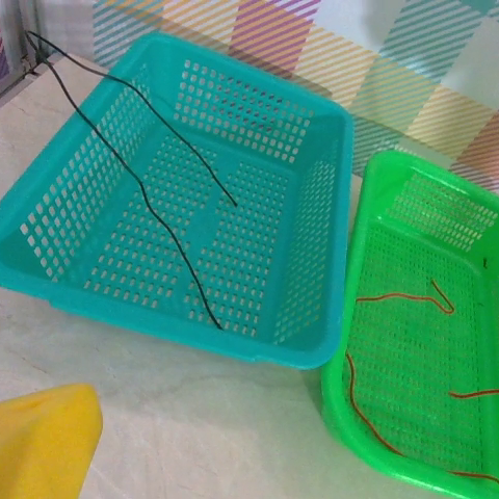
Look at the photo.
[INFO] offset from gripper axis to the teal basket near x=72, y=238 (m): 0.205 left, 0.077 down
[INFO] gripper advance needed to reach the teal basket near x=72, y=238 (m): 0.265
